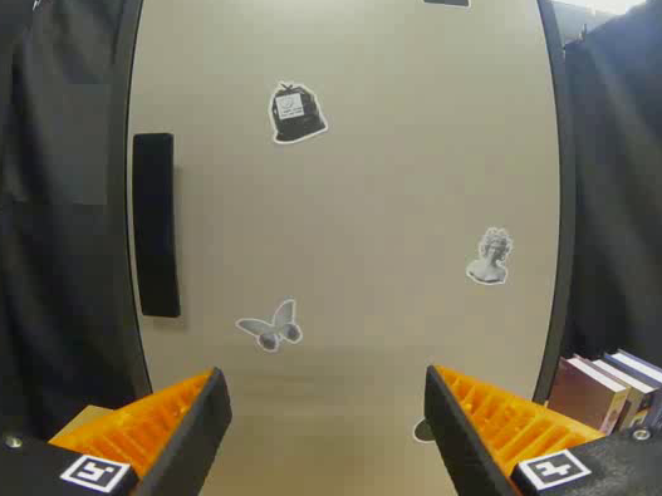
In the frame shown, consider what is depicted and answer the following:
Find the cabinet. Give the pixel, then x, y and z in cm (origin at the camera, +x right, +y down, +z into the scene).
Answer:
(343, 185), at (0.9, -5.1, 28.5)

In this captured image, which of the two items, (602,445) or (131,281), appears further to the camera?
(131,281)

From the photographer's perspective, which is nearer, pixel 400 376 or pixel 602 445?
pixel 602 445

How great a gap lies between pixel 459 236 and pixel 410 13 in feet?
0.666

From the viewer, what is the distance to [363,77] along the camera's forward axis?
0.883ft

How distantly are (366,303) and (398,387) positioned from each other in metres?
0.092

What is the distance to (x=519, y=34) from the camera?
0.258 metres

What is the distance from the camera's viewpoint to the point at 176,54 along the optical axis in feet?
0.860

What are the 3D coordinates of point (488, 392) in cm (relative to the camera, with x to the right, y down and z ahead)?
(5.3, 6.0, 12.5)

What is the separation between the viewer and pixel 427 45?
10.35 inches

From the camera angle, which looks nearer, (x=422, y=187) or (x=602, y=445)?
(x=602, y=445)

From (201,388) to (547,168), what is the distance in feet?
0.959

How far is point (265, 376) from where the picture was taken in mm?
312

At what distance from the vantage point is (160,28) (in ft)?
0.842

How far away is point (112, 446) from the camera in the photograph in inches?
3.41

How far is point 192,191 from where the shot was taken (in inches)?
11.18

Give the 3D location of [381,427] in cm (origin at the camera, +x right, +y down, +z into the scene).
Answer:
(4.3, 18.5, 32.3)

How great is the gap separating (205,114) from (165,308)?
0.170m

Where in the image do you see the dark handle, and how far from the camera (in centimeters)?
[156,225], 27.7 centimeters
